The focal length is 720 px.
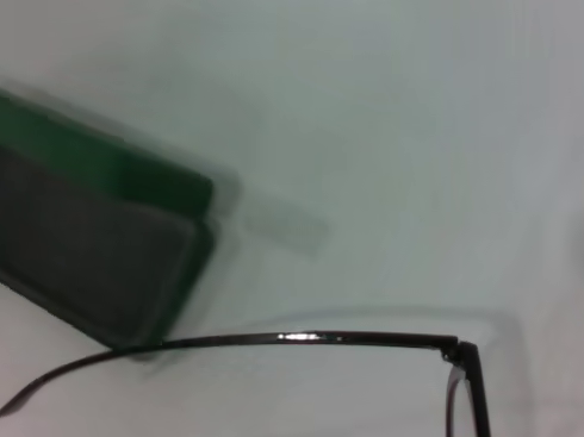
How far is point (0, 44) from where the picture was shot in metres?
0.40

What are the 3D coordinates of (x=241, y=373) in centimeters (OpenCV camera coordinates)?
(-2.1, 6.5, 30.4)

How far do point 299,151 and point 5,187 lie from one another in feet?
0.51

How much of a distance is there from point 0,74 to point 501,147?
0.27m

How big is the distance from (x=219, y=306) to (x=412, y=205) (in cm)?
9.4

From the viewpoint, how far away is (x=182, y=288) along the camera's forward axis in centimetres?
32.2

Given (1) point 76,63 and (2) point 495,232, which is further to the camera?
(1) point 76,63

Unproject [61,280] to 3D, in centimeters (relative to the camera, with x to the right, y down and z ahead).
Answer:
(-10.8, 2.9, 34.0)

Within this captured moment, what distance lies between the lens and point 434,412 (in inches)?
10.93

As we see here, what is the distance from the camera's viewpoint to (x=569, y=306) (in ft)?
0.91

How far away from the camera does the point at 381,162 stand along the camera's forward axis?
0.32 meters

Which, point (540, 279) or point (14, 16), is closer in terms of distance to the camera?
point (540, 279)

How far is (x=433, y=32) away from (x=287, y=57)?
69mm

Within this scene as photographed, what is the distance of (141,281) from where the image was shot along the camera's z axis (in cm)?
32.6

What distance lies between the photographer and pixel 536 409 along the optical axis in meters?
0.27

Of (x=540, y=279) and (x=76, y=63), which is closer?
(x=540, y=279)

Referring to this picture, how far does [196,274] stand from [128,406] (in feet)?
0.21

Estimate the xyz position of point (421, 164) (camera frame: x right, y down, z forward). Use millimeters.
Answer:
(56, -23, 311)

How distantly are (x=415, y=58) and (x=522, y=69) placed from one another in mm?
47

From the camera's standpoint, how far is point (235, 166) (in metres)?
0.34

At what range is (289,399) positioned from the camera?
11.60 inches
